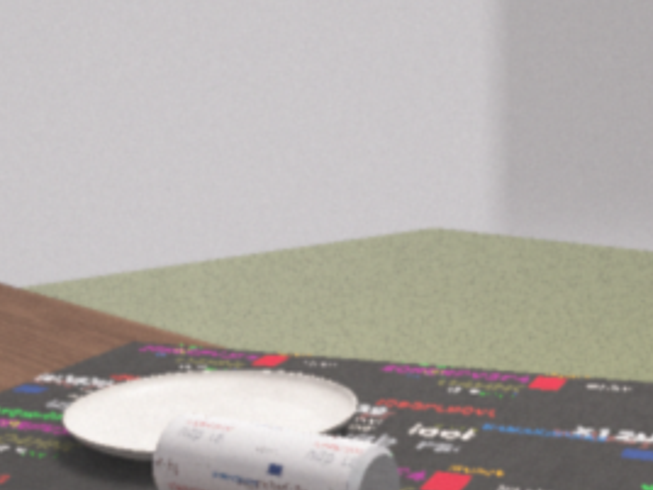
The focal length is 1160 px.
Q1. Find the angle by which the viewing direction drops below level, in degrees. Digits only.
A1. 8

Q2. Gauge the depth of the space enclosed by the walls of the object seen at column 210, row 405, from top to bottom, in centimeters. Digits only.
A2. 1.5

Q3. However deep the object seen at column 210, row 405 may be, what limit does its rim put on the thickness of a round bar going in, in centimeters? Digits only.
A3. 19.9

